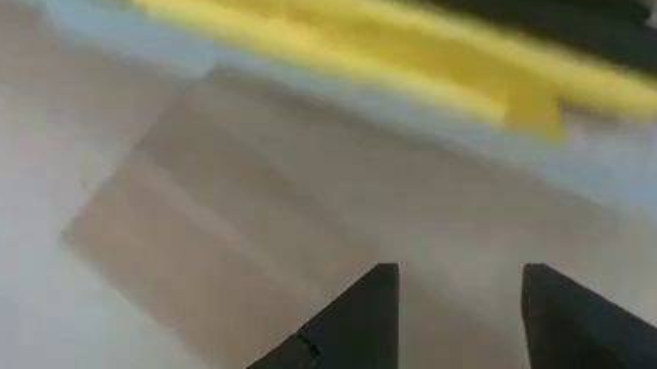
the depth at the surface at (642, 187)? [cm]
Depth: 11.5 cm.
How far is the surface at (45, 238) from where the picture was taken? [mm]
Maybe 124 mm.
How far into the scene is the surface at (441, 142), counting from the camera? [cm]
That's 12.0 cm.
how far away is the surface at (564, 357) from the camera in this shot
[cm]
Close to 8.1 cm.
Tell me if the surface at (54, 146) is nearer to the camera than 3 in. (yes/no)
No.
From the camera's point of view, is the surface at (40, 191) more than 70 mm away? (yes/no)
Yes.
